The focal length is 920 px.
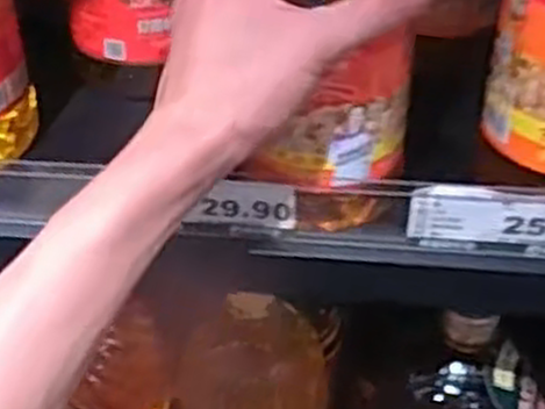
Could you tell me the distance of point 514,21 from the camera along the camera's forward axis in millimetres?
451

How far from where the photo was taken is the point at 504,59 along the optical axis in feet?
1.52

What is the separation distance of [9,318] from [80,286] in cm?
3.2

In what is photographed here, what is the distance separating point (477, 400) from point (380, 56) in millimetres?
254

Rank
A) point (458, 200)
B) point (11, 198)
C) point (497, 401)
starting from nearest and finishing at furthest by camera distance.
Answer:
point (458, 200)
point (11, 198)
point (497, 401)

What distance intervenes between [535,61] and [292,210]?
0.13 meters

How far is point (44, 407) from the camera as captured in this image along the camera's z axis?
0.36 metres

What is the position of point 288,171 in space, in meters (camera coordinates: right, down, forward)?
(0.007, -0.016, 0.466)

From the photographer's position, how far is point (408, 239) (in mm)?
476

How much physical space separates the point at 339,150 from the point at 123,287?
134mm

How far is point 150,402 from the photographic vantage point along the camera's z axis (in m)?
0.66

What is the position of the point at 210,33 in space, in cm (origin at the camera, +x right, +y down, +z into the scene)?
(-2.8, -7.5, 40.7)

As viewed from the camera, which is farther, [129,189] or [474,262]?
[474,262]

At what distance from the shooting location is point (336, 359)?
2.507 ft

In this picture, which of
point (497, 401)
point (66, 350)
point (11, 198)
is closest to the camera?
point (66, 350)

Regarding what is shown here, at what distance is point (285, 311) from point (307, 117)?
20.5 cm

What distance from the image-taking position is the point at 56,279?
36.4cm

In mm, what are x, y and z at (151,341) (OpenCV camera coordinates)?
(-87, 99, 653)

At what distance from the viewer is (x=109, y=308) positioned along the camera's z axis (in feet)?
1.24

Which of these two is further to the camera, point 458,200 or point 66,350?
point 458,200

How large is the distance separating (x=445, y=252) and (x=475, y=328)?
119 millimetres

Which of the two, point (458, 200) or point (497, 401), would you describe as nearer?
point (458, 200)

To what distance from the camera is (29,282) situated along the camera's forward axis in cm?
36.3
